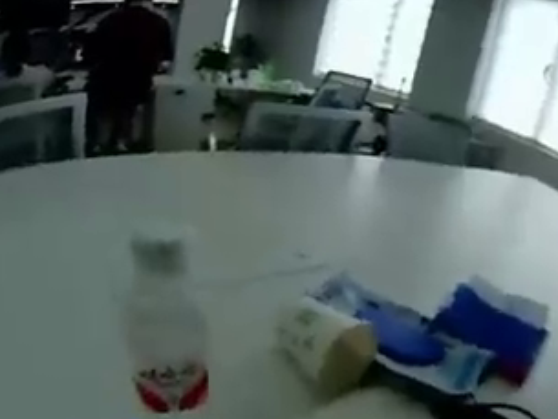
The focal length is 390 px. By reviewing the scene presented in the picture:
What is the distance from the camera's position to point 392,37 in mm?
3373

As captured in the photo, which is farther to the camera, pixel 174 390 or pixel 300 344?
pixel 300 344

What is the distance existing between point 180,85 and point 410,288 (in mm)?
3015

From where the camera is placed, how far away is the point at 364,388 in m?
0.323

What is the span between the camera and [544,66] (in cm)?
201.6

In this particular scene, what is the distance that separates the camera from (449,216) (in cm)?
74.2

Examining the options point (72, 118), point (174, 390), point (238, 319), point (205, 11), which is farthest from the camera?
point (205, 11)

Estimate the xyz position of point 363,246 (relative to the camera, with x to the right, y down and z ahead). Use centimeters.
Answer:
(12.8, 5.6, 58.3)

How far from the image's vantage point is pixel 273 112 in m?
1.109

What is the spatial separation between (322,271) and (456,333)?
19.3 centimetres

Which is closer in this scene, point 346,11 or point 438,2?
point 438,2

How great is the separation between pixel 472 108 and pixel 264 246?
258.8 centimetres

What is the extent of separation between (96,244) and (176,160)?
0.425 meters

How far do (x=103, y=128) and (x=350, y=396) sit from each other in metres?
2.646

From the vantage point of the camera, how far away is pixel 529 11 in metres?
2.057

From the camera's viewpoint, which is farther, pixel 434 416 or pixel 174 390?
pixel 434 416

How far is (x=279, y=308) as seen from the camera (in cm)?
43.0

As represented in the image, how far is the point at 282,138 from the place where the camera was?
1.153 m

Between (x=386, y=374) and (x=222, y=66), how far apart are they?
150.41 inches

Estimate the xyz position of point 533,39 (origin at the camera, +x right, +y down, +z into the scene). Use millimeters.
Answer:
(1614, -1262, 2063)

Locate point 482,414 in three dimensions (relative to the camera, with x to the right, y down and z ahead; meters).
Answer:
(0.175, 0.181, 0.275)

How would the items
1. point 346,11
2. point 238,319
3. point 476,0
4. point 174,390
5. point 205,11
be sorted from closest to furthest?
point 174,390 < point 238,319 < point 476,0 < point 346,11 < point 205,11

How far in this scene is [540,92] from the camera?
206.7cm
